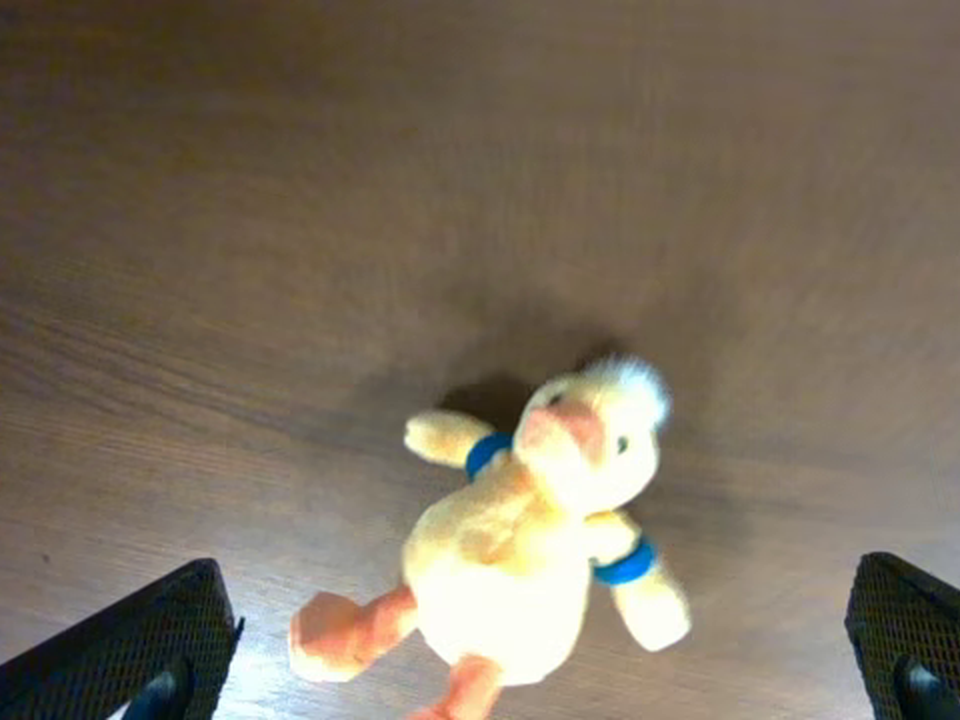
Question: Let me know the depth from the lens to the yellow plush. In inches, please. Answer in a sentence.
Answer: In camera coordinates, the yellow plush has a depth of 8.1 inches.

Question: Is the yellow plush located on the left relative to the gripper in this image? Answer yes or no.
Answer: Yes

